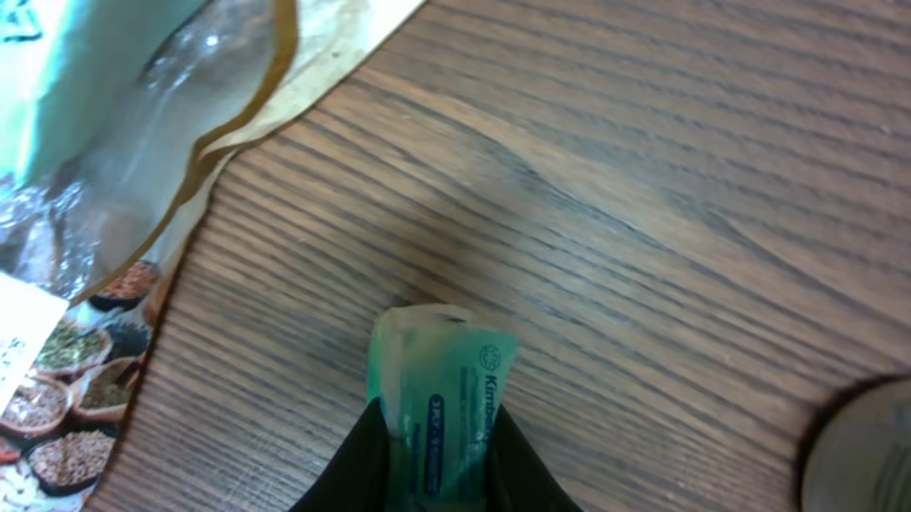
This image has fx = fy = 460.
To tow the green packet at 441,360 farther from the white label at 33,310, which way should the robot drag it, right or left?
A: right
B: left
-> A
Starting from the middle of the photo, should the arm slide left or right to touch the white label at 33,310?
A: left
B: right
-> A
